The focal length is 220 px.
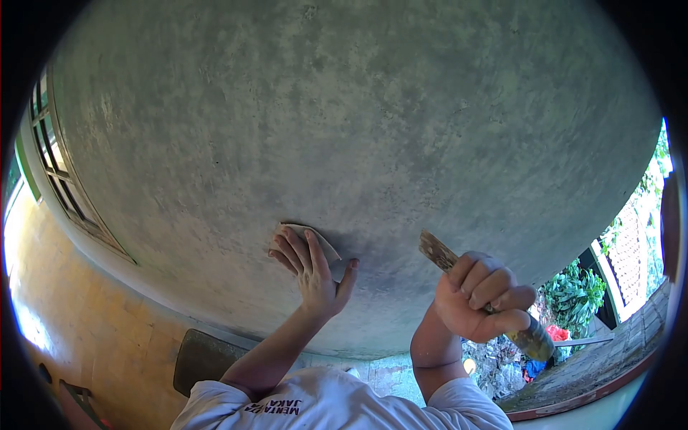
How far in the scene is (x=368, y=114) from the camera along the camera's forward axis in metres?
0.168

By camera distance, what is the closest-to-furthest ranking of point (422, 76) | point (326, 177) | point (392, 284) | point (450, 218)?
1. point (422, 76)
2. point (326, 177)
3. point (450, 218)
4. point (392, 284)

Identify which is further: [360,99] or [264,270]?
[264,270]

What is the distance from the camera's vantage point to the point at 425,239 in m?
0.227

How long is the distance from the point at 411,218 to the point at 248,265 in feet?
1.019

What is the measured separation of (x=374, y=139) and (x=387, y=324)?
0.560m

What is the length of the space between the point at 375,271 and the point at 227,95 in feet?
1.055

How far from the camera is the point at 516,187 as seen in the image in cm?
19.7

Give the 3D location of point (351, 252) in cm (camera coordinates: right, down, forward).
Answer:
(1.4, 4.0, 32.4)

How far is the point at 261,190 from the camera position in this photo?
24.6cm

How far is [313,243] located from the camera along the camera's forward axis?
0.956 feet

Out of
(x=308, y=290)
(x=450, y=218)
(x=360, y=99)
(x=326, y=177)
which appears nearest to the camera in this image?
(x=360, y=99)

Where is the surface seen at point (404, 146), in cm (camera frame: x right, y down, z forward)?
(5.8, -7.3, 18.8)

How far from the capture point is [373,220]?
0.266 m

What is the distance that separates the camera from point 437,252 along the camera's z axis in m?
0.216

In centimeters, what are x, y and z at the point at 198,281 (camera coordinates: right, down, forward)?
(-41.7, 16.1, 52.5)

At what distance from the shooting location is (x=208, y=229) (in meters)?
0.317

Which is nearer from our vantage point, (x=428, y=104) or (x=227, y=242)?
(x=428, y=104)

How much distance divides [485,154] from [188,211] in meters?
0.404

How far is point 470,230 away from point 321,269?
216 mm

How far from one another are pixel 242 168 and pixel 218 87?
0.316 feet

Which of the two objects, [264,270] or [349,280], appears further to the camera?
[264,270]

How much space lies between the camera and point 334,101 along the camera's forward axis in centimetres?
16.1
